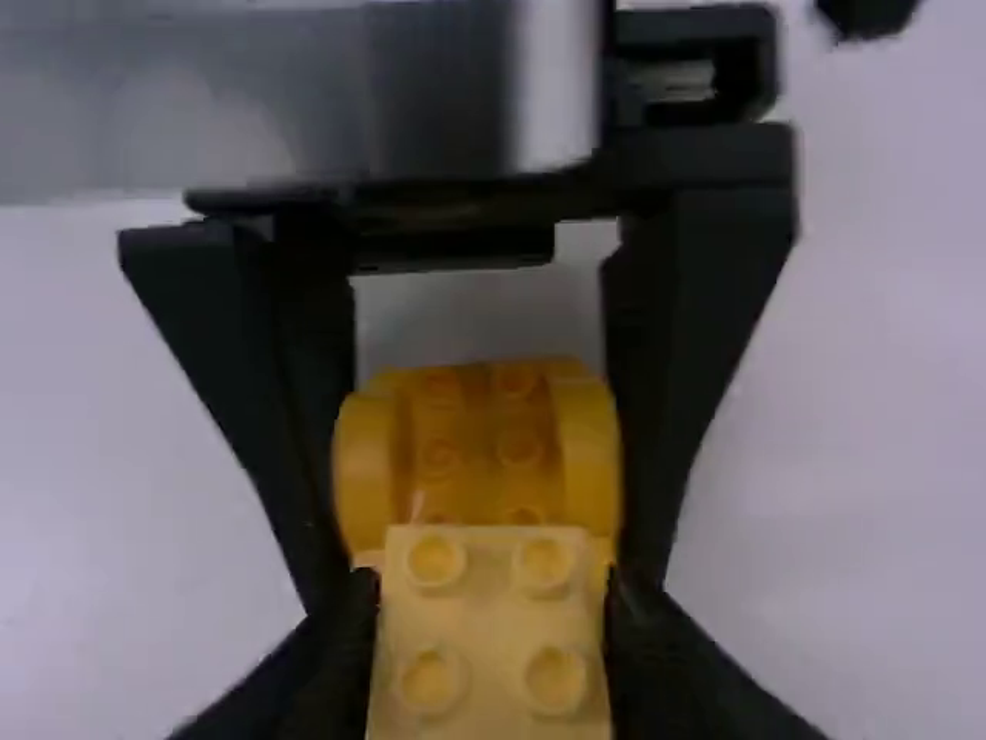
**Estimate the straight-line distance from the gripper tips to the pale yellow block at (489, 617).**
0.007 metres

